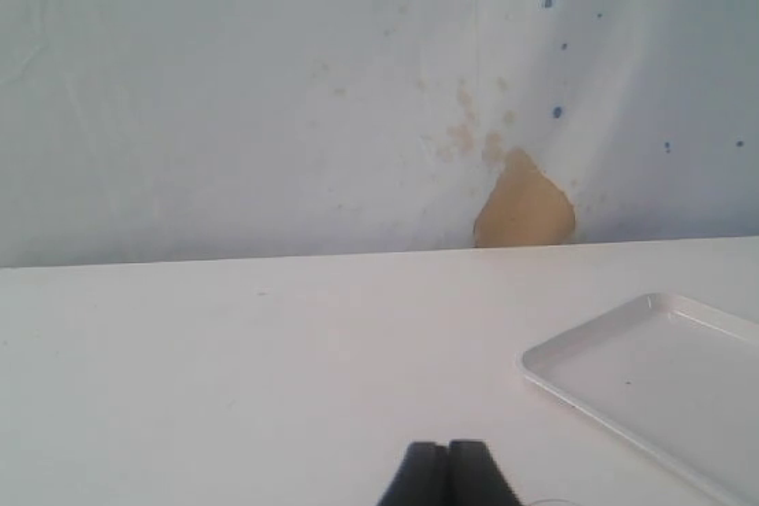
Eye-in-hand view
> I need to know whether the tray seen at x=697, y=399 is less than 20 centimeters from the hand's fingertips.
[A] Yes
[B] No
[B]
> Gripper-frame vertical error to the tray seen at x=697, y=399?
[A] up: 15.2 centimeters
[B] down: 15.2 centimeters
[B]
